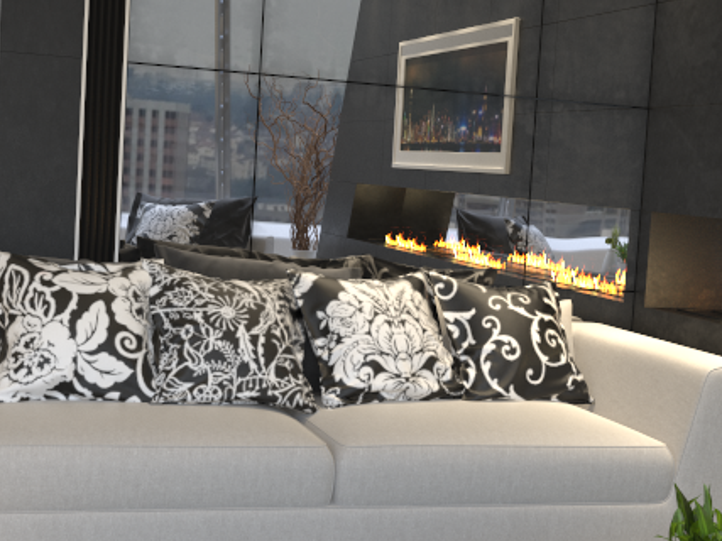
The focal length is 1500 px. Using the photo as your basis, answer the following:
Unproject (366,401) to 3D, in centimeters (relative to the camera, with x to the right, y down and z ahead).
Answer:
(2, 45, 515)

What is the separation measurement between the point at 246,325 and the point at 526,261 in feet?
5.16

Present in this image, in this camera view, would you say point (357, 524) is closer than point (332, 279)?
Yes

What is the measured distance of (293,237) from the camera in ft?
19.4

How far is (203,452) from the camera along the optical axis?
447cm

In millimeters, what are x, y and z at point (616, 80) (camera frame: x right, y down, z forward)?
(1065, -794, 6215)

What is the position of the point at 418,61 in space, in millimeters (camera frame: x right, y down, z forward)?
(231, -829, 5986)

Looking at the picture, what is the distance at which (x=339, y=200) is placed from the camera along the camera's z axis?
594 cm

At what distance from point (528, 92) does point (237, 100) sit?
3.92 ft

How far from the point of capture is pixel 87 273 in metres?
5.04

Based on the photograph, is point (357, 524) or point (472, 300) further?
point (472, 300)

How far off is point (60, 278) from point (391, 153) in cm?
157

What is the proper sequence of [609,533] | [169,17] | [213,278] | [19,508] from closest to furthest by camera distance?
[19,508] → [609,533] → [213,278] → [169,17]

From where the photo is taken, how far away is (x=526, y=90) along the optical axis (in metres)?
6.11

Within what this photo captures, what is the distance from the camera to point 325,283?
5.32 m

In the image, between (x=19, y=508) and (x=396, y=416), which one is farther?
(x=396, y=416)

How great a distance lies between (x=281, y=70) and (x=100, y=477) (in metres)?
2.05

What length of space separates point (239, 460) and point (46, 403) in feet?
2.34

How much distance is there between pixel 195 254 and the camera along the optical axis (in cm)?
547

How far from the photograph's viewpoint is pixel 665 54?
6.14 meters

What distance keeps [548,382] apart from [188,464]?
1.57 m

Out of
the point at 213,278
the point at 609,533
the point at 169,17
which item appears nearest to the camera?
the point at 609,533

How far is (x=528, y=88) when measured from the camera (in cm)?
612
